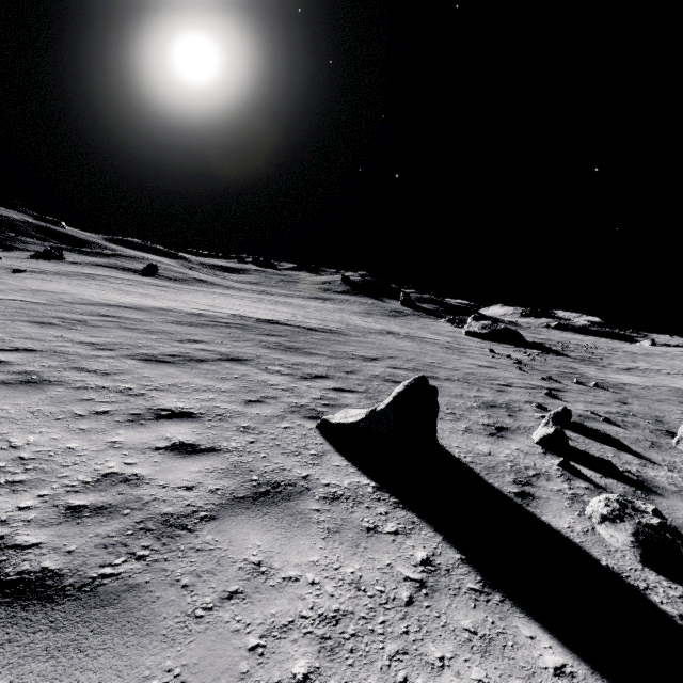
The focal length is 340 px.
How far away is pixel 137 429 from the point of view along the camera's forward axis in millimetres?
3996

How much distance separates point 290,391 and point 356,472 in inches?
122

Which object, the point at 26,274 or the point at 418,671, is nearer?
the point at 418,671

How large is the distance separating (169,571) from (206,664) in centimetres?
66

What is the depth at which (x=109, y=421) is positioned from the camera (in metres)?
4.09

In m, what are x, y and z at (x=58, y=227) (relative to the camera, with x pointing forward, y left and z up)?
(62.47, 51.83, 20.79)

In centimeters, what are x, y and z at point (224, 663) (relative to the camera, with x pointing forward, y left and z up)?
(170, 58, -160)

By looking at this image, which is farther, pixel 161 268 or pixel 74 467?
pixel 161 268

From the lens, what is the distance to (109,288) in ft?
66.7

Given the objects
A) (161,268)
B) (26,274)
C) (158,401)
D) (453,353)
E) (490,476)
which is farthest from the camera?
(161,268)

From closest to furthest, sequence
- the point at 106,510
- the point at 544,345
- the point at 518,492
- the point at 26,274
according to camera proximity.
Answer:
the point at 106,510 → the point at 518,492 → the point at 26,274 → the point at 544,345

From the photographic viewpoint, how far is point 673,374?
26922 mm

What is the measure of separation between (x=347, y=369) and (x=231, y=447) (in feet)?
19.7

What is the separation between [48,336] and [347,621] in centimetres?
880

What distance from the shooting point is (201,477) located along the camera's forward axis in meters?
3.26

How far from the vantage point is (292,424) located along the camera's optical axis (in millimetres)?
5070

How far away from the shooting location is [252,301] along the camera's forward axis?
2936 centimetres

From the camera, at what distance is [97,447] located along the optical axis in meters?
3.45

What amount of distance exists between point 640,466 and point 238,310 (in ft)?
63.0

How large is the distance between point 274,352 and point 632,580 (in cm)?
891

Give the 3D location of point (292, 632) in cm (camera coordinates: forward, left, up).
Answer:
(192, 27, -164)

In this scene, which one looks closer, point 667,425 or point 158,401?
point 158,401

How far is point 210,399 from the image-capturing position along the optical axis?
548 cm
